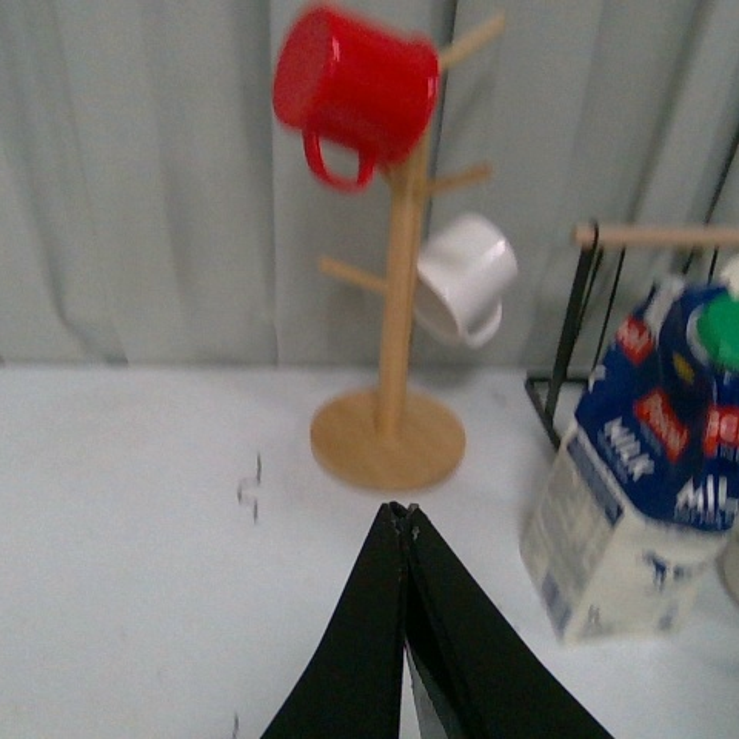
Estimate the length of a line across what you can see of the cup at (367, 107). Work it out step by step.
Real span ≈ 8.8 cm
Opposite edges: (275, 76), (425, 127)
Span in the image = √((425 − 275)² + (127 − 76)²) = 158 px
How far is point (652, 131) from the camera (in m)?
0.464
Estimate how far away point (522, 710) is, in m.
0.061
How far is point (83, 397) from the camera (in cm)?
56.1
